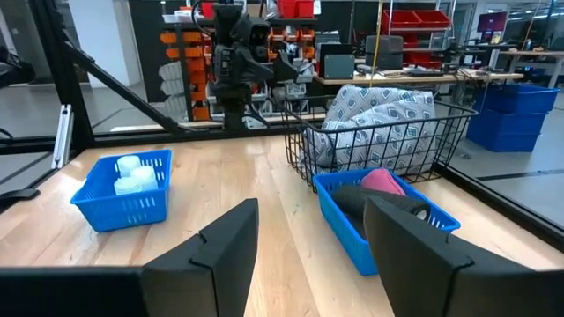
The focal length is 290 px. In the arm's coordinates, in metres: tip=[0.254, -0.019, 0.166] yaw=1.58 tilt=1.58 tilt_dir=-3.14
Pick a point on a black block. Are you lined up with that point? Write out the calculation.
Black block: pixel (370, 204)
Where the gripper would land if lowered vertically: below the image
Offset right in the image ≈ 0.021 m
Offset up in the image ≈ -0.008 m (measured in the arm's xy plane; from this camera angle, the point appears above the landing spot)
Image right, in the arm's axes = (cos(yaw), sin(yaw)) = (cos(1.58), sin(1.58)) = (-0.009, 1.000)
Image up, in the arm's axes = (-sin(yaw), cos(yaw)) = (-1.000, -0.009)
Move = offset right · image right + offset up · image up = 0.021 · (-0.009, 1.000) + (-0.008) · (-1.000, -0.009) = (0.008, 0.021) m
Goal = tip + move = (0.254, -0.019) + (0.008, 0.021) = (0.262, 0.002) m
Length of the move = √(0.008² + 0.021²) = 0.022 m
Lined up (within 0.02 m)? 0.022 ≥ 0.02, so no
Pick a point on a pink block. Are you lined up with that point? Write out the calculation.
Pink block: pixel (383, 180)
Where the gripper would land if lowered vertically: below the image
Offset right in the image ≈ 0.118 m
Offset up in the image ≈ 0.245 m
Image right, in the arm's axes = (cos(yaw), sin(yaw)) = (cos(1.58), sin(1.58)) = (-0.009, 1.000)
Image up, in the arm's axes = (-sin(yaw), cos(yaw)) = (-1.000, -0.009)
Move = offset right · image right + offset up · image up = 0.118 · (-0.009, 1.000) + 0.245 · (-1.000, -0.009) = (-0.246, 0.116) m
Goal = tip + move = (0.254, -0.019) + (-0.246, 0.116) = (0.008, 0.097) m
Length of the move = √((-0.246)² + 0.116²) = 0.272 m
Lined up (within 0.02 m)? 0.272 ≥ 0.02, so no
